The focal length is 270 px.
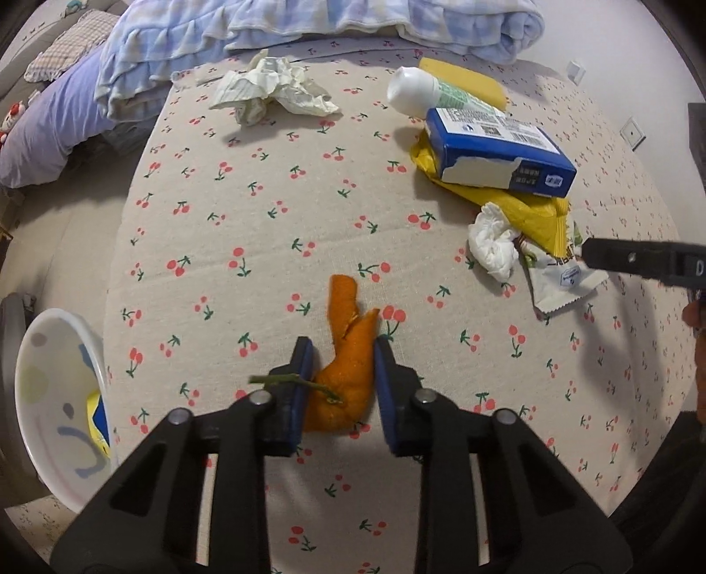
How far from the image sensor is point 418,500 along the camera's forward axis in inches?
3.89

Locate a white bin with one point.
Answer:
[58, 405]

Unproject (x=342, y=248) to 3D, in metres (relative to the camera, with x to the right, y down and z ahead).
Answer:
(0.000, -0.016, 0.150)

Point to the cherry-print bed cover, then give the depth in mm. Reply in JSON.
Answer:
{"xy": [247, 212], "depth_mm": 159}

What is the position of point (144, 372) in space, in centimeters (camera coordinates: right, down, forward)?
(-11.5, 5.5, 11.9)

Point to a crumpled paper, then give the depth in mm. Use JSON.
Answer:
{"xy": [274, 90], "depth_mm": 161}

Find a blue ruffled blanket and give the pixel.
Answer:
[308, 26]

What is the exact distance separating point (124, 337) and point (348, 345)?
13.9 centimetres

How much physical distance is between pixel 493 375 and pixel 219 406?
145 mm

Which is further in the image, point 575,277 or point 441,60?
point 441,60

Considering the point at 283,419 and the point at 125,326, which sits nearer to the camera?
the point at 283,419

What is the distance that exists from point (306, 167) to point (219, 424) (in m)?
0.160

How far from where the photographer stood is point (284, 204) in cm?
16.1

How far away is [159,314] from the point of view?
0.435 feet

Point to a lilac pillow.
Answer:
(48, 128)

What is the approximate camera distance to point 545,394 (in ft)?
0.386

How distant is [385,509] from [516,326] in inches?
4.90

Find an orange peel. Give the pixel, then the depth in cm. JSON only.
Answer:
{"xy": [347, 375], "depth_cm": 11.0}

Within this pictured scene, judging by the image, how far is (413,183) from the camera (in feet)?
0.558

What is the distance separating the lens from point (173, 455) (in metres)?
0.049

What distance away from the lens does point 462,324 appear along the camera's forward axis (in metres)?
0.135

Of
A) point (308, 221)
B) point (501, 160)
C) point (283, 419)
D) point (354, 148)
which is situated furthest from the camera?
point (354, 148)

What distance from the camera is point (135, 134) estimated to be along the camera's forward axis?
57.3cm
